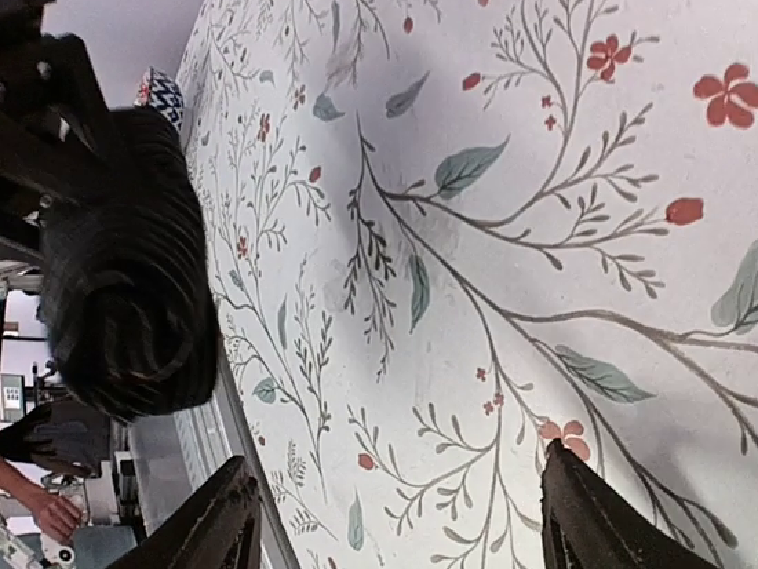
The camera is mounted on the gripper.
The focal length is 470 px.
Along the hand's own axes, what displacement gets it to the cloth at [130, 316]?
6.8cm to the left, 2.4cm up and 2.5cm forward in the gripper frame.

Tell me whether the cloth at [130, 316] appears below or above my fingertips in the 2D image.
The cloth at [130, 316] appears above the fingertips in the 2D image.

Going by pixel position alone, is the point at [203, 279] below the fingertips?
No.

